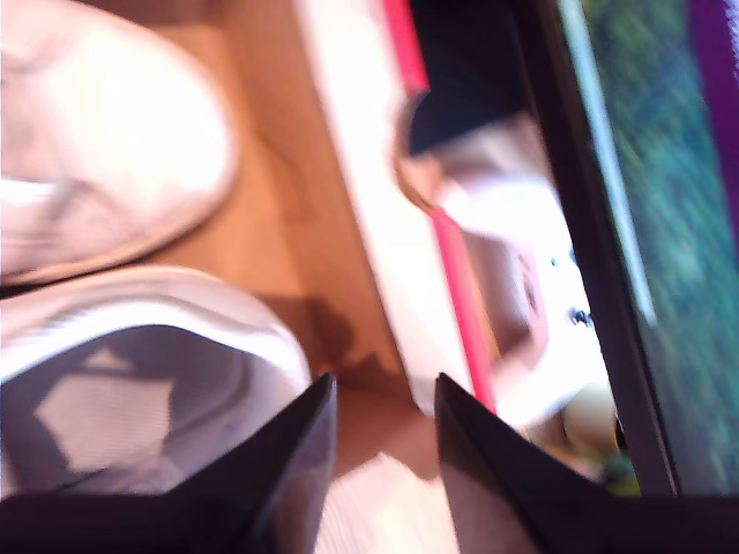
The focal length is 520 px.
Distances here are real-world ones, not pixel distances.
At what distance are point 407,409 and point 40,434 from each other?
13.5 cm

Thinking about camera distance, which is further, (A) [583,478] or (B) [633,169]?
(B) [633,169]

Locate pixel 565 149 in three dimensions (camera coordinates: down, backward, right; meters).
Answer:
(-0.050, -0.207, 0.074)

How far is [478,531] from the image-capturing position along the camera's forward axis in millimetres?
94

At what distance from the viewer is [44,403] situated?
189 millimetres

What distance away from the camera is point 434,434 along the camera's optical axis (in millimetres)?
195

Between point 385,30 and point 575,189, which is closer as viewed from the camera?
point 385,30

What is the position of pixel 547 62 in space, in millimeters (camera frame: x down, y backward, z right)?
(-81, -199, 65)

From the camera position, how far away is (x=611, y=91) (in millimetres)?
188

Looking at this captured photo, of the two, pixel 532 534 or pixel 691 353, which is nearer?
pixel 532 534

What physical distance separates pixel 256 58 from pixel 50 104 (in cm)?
8.8

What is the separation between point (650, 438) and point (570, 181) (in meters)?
0.118

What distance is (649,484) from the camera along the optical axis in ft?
0.789

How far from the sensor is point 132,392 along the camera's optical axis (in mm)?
205

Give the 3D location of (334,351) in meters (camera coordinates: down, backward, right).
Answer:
(0.037, -0.261, -0.021)

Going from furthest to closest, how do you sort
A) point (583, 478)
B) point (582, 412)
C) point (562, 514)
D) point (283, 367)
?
point (582, 412) → point (283, 367) → point (583, 478) → point (562, 514)

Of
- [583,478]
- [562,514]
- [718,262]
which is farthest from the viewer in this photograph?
[718,262]

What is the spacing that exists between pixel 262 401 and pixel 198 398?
0.199ft

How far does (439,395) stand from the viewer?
119 mm

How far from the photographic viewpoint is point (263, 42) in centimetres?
21.0

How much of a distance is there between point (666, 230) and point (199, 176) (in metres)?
0.172

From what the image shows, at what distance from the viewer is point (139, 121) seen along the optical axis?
174 mm

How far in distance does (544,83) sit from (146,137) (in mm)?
146
